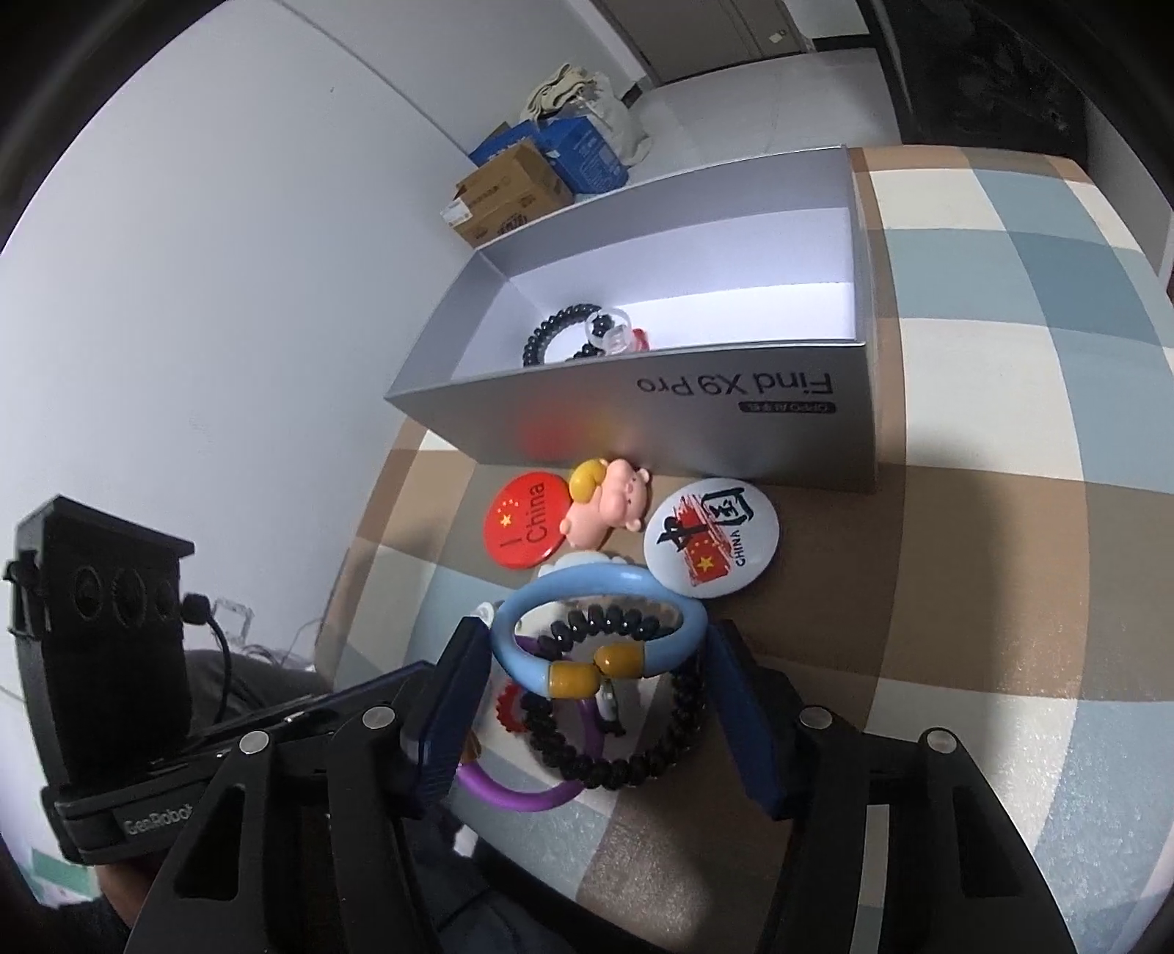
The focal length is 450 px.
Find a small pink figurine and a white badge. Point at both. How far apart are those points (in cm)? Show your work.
Small pink figurine: pixel (609, 494), depth ≈ 14.7 cm
White badge: pixel (711, 538), depth ≈ 13.1 cm
Difference across the image ≈ 3.3 cm
Depth difference = 14.7 − 13.1 = 1.6 cm
Distance = √(difference across the image² + depth difference²) = √(3.3² + 1.6²) = 3.7 cm
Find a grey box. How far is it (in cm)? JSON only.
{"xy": [743, 269], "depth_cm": 16.4}
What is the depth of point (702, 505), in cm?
13.8
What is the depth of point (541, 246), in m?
0.189
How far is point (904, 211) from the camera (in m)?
0.143
